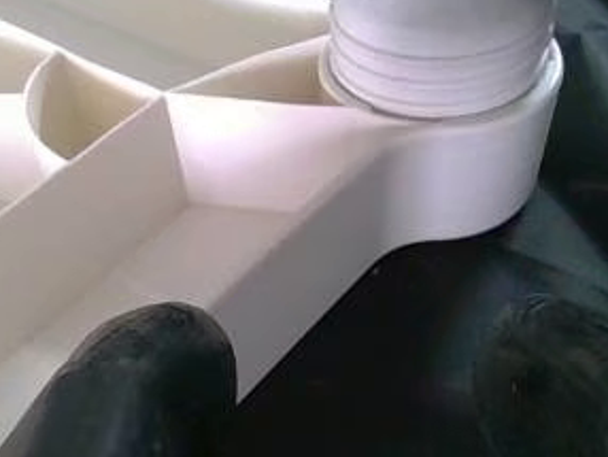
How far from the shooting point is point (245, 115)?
0.507ft

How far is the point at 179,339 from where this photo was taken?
0.286 ft

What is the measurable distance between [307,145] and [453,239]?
0.05 meters

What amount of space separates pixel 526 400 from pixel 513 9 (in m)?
0.09

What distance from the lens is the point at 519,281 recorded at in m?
0.18

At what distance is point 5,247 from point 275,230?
0.05 m

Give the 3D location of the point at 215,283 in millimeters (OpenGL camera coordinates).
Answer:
(-15, -9, -144)

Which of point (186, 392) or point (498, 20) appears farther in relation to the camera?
point (498, 20)

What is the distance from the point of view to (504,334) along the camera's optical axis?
9.9 centimetres

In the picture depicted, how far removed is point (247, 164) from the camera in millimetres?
158

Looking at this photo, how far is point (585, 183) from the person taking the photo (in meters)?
0.19

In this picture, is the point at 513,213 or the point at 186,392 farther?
the point at 513,213

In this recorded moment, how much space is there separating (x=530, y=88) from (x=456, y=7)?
2.9cm

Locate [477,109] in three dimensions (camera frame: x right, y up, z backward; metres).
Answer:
(0.032, 0.022, -0.164)

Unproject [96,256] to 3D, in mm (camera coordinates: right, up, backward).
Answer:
(-35, -5, -147)

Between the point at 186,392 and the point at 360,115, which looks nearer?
the point at 186,392

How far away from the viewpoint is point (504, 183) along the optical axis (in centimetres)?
17.7

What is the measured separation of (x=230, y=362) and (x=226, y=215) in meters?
0.07

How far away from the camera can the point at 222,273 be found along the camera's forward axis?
0.15 metres

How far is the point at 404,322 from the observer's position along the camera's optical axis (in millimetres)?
175

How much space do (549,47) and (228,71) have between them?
65mm
